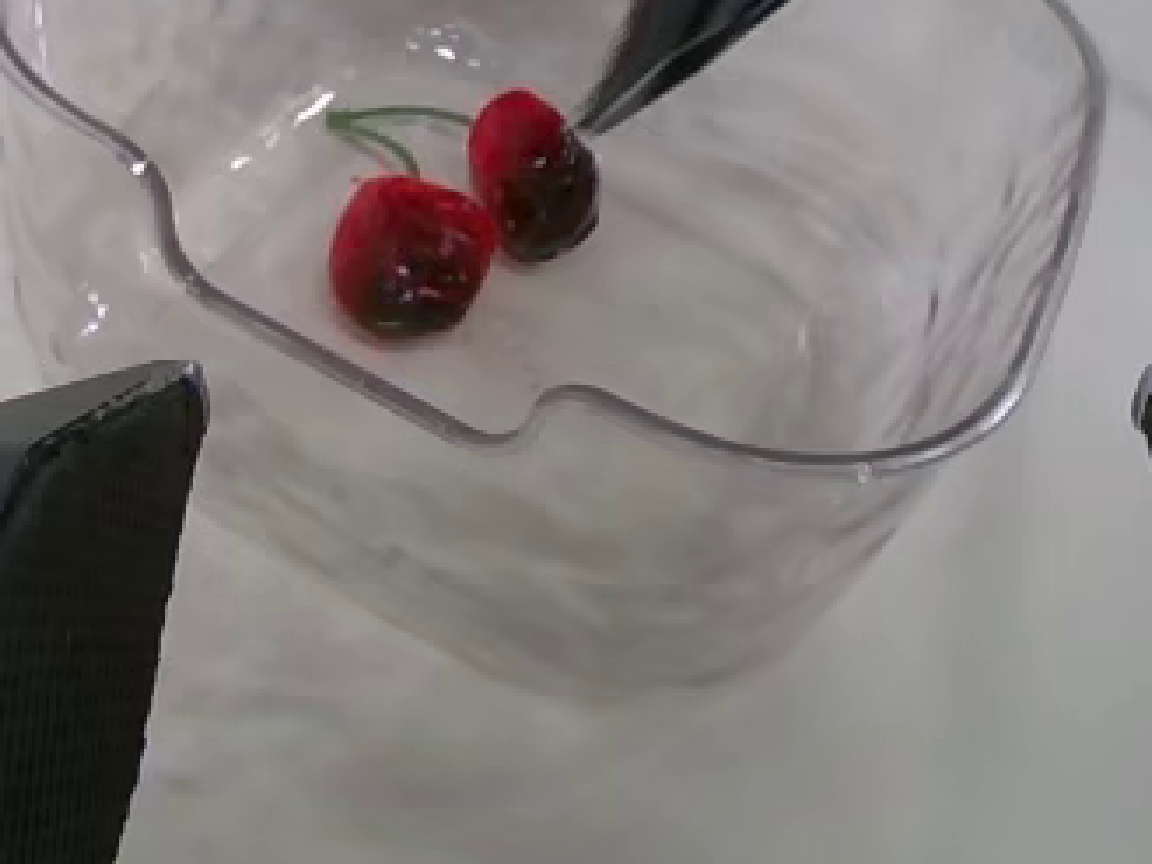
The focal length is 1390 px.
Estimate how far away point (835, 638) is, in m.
0.234
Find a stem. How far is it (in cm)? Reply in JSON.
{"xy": [348, 127], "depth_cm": 29.6}
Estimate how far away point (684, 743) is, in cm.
21.4
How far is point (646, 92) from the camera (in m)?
0.202
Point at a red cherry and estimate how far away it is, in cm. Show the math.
Pixel: (533, 173)
Endpoints: (495, 102), (572, 247)
Size in the image = sqrt((572 - 495)**2 + (247 - 102)**2) = 164 px
Actual size ~ 3.3 cm
Distance from the camera = focal length * actual size / size in the image = 1390 * 3.3 / 164 = 28.0 cm
